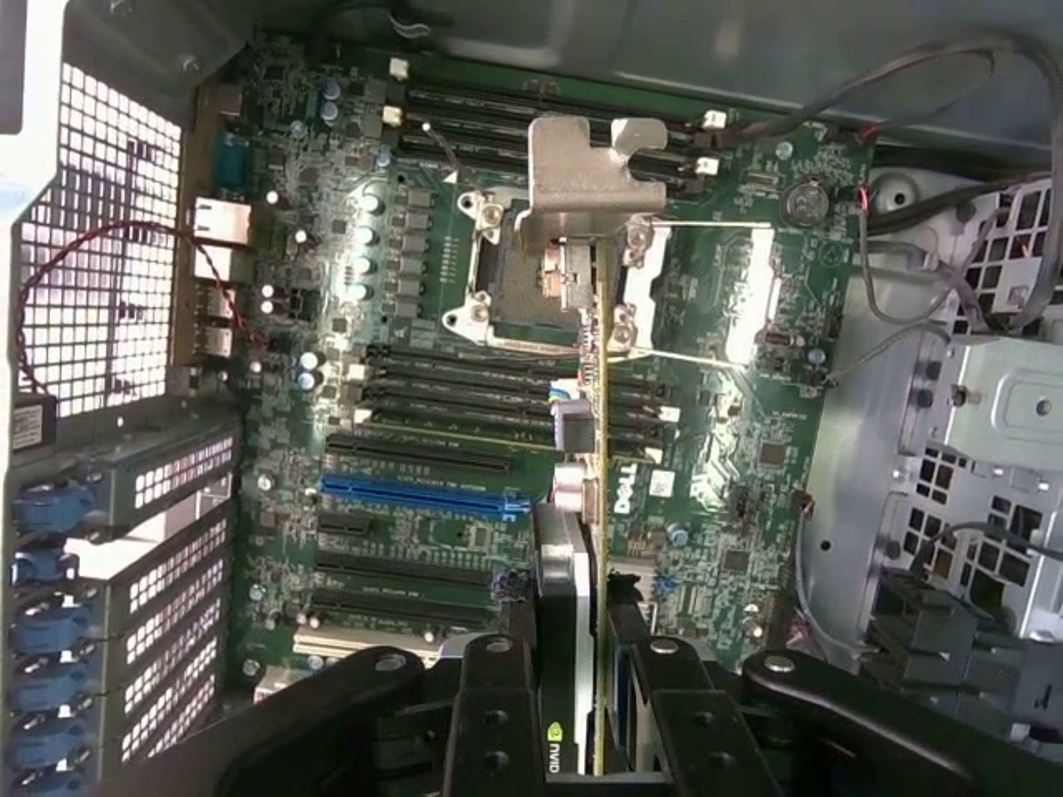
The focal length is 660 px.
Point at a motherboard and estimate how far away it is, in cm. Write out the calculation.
Pixel: (407, 369)
Opposite edges: (239, 351), (817, 423)
Size in pixels = sqrt((817 - 239)^2 + (423 - 351)^2) = 582 px
True size: about 28.8 cm
Distance = focal length * true size / size in pixels = 660 * 28.8 / 582 = 32.7 cm
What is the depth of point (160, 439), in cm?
25.4
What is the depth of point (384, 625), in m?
0.337
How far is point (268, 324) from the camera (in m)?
0.313
